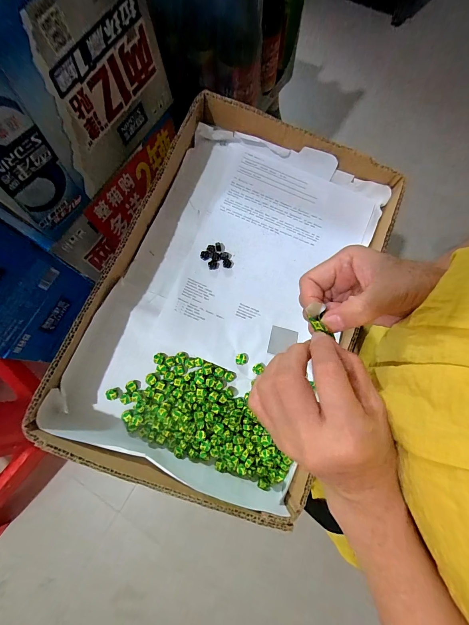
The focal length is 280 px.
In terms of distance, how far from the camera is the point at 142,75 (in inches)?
14.12

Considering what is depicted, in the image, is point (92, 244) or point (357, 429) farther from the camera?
point (92, 244)

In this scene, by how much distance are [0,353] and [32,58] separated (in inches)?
18.14

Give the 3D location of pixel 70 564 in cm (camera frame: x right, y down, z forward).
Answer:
(-36.7, 56.6, 63.8)

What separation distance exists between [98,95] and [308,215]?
11.31 inches

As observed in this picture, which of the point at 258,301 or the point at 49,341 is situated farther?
the point at 49,341

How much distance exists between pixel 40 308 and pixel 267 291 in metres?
0.449

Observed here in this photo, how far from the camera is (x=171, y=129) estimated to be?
0.453 metres

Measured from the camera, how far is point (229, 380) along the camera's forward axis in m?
0.338

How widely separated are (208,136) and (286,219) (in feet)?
0.514

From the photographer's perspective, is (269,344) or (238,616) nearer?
(269,344)

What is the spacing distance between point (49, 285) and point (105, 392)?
321 mm

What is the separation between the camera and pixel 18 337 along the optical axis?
20.79 inches

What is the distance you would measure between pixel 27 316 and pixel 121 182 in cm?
31.2

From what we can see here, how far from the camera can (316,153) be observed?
0.376 meters

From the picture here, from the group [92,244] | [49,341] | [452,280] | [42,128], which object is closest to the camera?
[452,280]

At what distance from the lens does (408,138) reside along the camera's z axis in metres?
1.003

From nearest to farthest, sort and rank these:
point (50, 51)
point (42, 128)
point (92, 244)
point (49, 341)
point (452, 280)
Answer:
1. point (452, 280)
2. point (50, 51)
3. point (42, 128)
4. point (92, 244)
5. point (49, 341)

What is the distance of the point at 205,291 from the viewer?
36.4 cm

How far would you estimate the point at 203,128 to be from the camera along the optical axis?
377 millimetres

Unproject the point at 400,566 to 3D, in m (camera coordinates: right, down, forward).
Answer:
(0.110, 0.168, 0.188)

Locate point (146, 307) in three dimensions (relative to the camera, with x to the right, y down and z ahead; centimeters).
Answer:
(-10.8, -0.7, 34.8)

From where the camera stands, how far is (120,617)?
0.614 m
